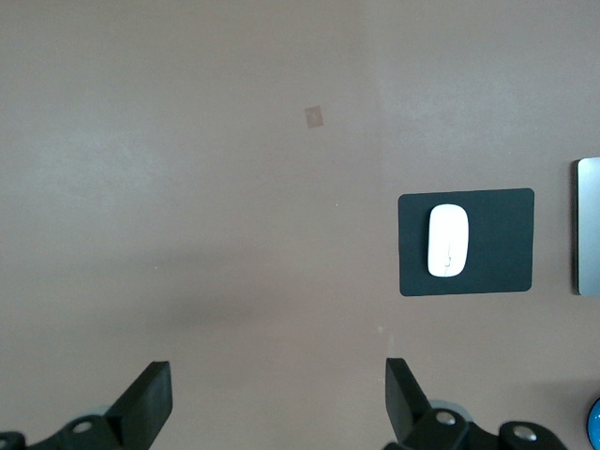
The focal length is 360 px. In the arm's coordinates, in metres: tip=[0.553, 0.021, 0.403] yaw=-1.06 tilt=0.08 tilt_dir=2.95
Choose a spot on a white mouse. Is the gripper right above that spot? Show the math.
White mouse: at (448, 220)
Spot straight below the gripper: (309, 230)
Offset right in the image ≈ 0.209 m
Offset up in the image ≈ 0.015 m
Image right, in the arm's axes = (cos(yaw), sin(yaw)) = (cos(-1.06), sin(-1.06)) = (0.489, -0.872)
Image up, in the arm's axes = (-sin(yaw), cos(yaw)) = (0.872, 0.489)
Move = offset right × image right + offset up × image up = 0.209 × (0.489, -0.872) + 0.015 × (0.872, 0.489) = (0.115, -0.175) m
New position = tip + move = (0.553, 0.021) + (0.115, -0.175) = (0.668, -0.154) m
Length of the move = √(0.115² + (-0.175)²) = 0.209 m
Lined up (within 0.02 m)? 0.209 ≥ 0.02, so no
